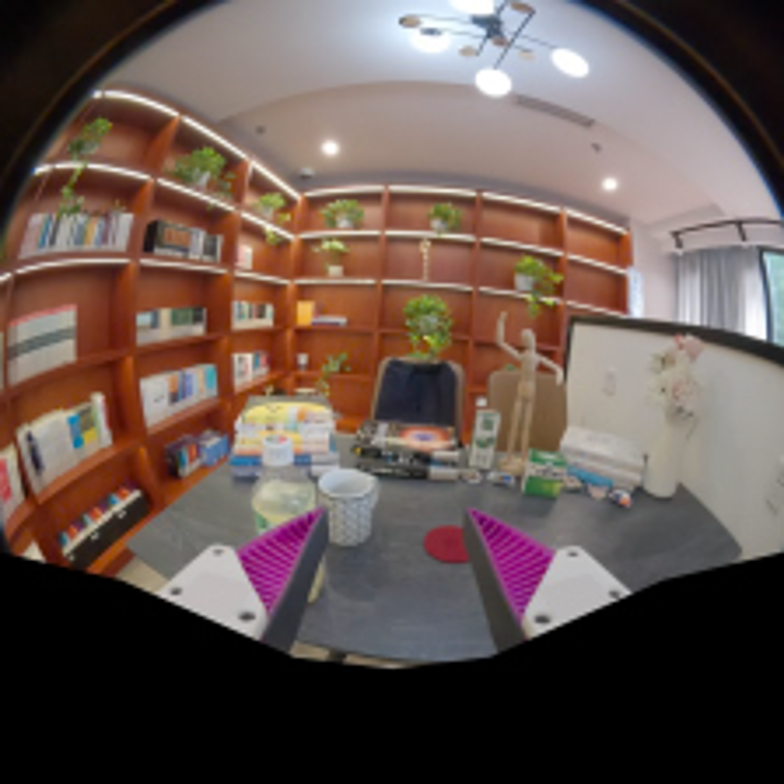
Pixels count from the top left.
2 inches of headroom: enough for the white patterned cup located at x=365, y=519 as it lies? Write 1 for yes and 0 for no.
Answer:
0
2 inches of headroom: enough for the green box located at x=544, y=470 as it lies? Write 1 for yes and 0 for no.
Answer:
0
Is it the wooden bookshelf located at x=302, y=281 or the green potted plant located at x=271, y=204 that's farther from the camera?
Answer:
the wooden bookshelf
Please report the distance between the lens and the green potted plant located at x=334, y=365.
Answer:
109.2 inches
